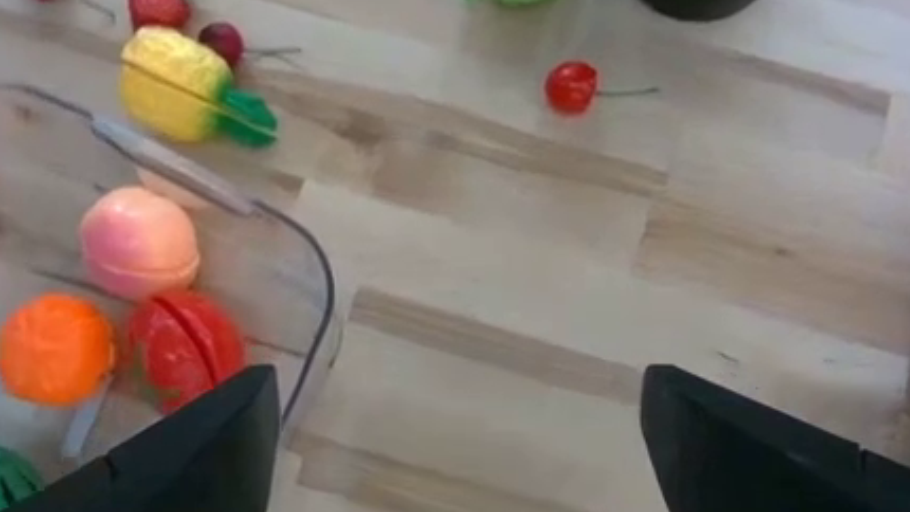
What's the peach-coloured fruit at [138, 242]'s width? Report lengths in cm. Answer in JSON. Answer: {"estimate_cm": 5.0}
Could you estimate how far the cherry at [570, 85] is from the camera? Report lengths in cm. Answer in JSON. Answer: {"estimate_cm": 33.9}
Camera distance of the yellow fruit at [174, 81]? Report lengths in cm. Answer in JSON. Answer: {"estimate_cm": 32.3}
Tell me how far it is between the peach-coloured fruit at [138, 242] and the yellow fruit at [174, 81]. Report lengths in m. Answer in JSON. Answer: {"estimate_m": 0.080}
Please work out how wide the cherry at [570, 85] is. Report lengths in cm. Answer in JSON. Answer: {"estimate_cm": 2.6}
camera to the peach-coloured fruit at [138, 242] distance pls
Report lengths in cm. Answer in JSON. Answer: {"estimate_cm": 30.5}
